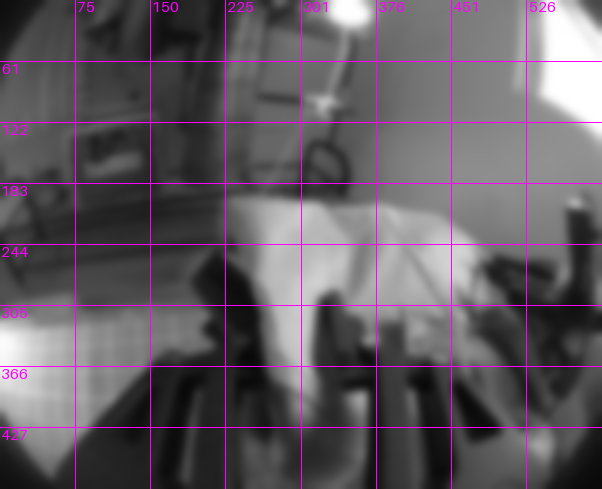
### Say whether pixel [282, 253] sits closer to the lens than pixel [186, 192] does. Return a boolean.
true

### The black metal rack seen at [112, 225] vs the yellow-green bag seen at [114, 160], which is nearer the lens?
The yellow-green bag is nearer.

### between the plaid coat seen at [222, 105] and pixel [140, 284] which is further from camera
It would be pixel [140, 284].

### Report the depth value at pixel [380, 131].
1.067 metres.

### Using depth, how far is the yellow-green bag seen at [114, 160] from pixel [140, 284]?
They're about 0.399 metres apart.

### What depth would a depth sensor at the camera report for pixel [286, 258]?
0.116 metres.

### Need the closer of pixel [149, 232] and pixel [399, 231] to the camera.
Pixel [399, 231].

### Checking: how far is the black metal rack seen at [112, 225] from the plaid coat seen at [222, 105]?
roughly 0.762 metres

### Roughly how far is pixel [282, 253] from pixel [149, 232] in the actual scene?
My estimate is 0.903 metres.

